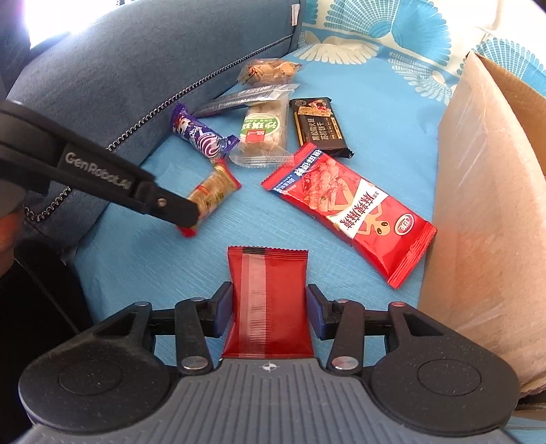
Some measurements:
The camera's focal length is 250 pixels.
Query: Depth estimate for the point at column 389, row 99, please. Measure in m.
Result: I'd say 0.312 m.
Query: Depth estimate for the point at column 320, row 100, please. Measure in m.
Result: I'd say 0.274 m.
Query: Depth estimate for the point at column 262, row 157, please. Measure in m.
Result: I'd say 0.226 m.
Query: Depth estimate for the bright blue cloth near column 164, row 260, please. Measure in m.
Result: I'd say 0.185 m.
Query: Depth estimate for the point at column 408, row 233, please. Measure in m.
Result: I'd say 0.177 m.
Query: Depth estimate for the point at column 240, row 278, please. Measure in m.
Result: I'd say 0.144 m.
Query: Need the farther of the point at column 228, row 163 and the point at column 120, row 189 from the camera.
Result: The point at column 228, row 163, I'd say.
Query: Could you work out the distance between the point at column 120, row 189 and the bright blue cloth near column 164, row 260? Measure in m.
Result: Around 0.105 m, point to point.
